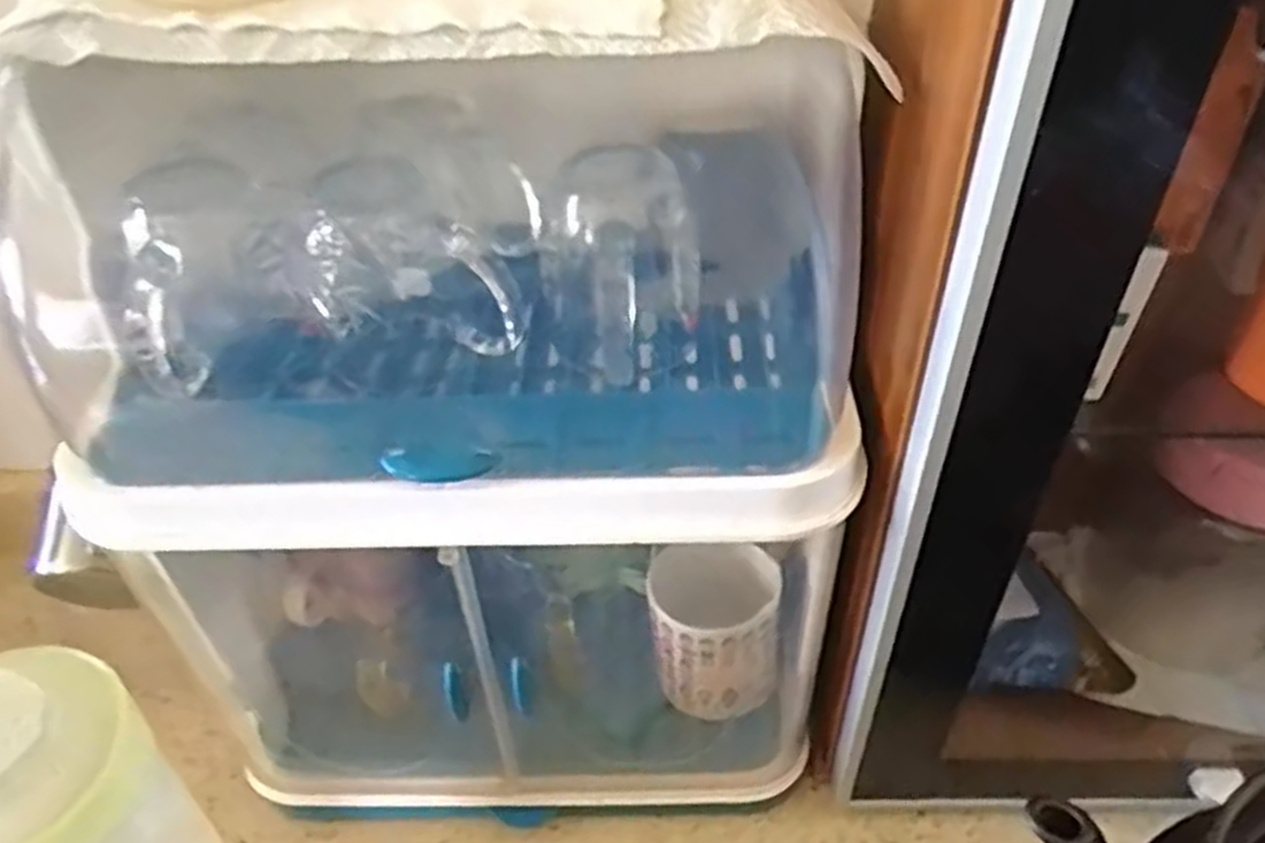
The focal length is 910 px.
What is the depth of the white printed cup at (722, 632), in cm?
58.9
